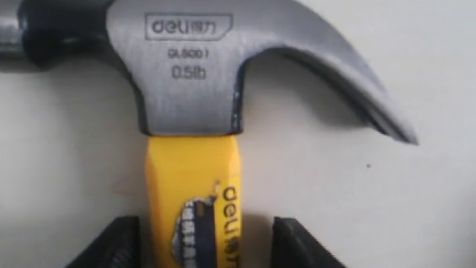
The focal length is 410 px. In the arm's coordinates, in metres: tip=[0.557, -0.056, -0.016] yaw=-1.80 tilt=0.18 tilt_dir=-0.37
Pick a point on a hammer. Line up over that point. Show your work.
Hammer: at (183, 35)
Where the gripper would land: (210, 247)
Offset right in the image ≈ -0.006 m
Offset up in the image ≈ 0.058 m
Image right, in the arm's axes = (cos(yaw), sin(yaw)) = (cos(-1.80), sin(-1.80)) = (-0.227, -0.974)
Image up, in the arm's axes = (-sin(yaw), cos(yaw)) = (0.974, -0.227)
Move = offset right × image right + offset up × image up = -0.006 × (-0.227, -0.974) + 0.058 × (0.974, -0.227) = (0.058, -0.007) m
Target = tip + move = (0.557, -0.056) + (0.058, -0.007) = (0.615, -0.063) m
Length of the move = √(0.058² + (-0.007)²) = 0.058 m
Lined up before moving (within 0.02 m)? 0.058 ≥ 0.02, so no
